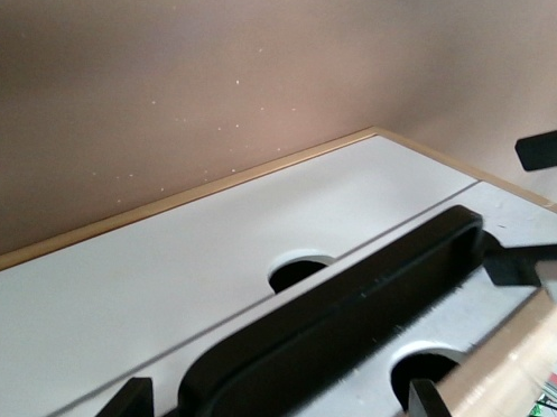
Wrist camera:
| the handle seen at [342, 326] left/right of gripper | Right |
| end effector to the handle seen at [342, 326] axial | 2.0 centimetres |
